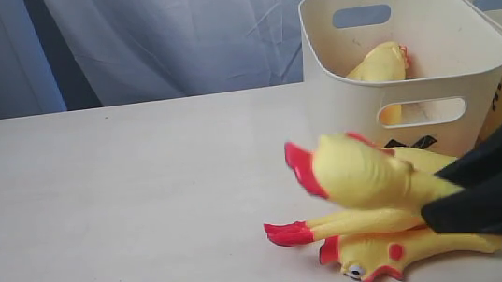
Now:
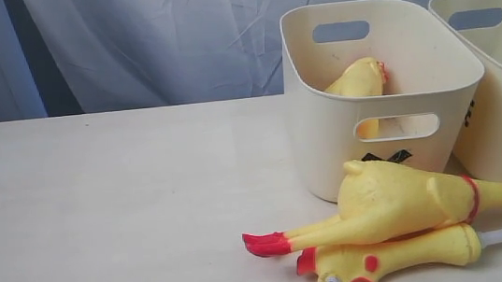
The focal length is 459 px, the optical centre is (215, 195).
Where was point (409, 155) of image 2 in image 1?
[434, 141]
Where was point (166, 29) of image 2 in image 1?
[183, 19]
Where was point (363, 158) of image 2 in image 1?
[386, 144]
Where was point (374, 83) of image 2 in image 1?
[396, 68]
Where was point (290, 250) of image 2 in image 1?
[312, 239]
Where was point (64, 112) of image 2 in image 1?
[83, 106]
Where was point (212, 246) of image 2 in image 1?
[233, 237]
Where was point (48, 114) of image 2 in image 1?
[67, 108]
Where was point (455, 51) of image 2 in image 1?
[481, 33]
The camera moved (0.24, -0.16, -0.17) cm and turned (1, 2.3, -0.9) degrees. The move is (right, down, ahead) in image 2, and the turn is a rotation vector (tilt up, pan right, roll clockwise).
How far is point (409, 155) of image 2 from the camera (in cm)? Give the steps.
In image 1: (434, 141)
Lens distortion: small
Without the rotation = (434, 141) rotated by (-1, -2.3, 0.9) degrees = (412, 153)
Shift in x = 412 - 409 = 3 px, too small to triangulate
Estimated depth ≈ 47.0 cm
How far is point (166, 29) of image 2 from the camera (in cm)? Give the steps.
In image 1: (183, 19)
Lens distortion: small
Without the rotation = (183, 19) rotated by (-1, -2.3, 0.9) degrees = (167, 27)
Shift in y = 27 - 29 = -2 px, too small to triangulate
Estimated depth ≈ 83.3 cm
